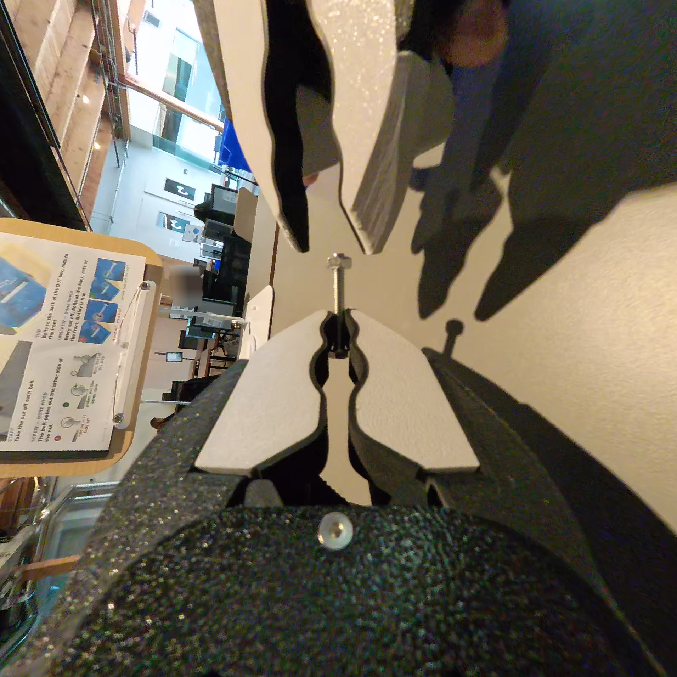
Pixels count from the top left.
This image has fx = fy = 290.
1. The pale wooden board at x=144, y=369 and pixel x=276, y=203: which of them is farther from the lens?
[1] pixel x=276, y=203 [2] the pale wooden board at x=144, y=369
[2]
2. distance camera pixel x=598, y=110
[1] 0.108 m [2] 0.403 m [3] 0.056 m [4] 0.209 m
[1]
3. Give the depth of pixel x=228, y=468 relative to the camera.
[1] 0.064 m [2] 0.098 m
[1]
4. Give me the depth of pixel x=39, y=239.
[1] 0.286 m [2] 0.401 m
[2]
5. Distance, pixel x=276, y=203 to the pale wooden board at x=144, y=369?
[1] 0.686 m [2] 1.131 m [3] 0.416 m [4] 1.867 m
[3]
6. Find the real distance, not the image one, between pixel x=2, y=337 and pixel x=39, y=239.
[1] 0.141 m [2] 0.288 m [3] 0.202 m
[1]
7. Between pixel x=598, y=110 and pixel x=554, y=115, how far is it?
0.017 m
8. Which object lies further away from the lens, pixel x=2, y=337 or pixel x=631, y=583?
[1] pixel x=631, y=583 [2] pixel x=2, y=337
[2]
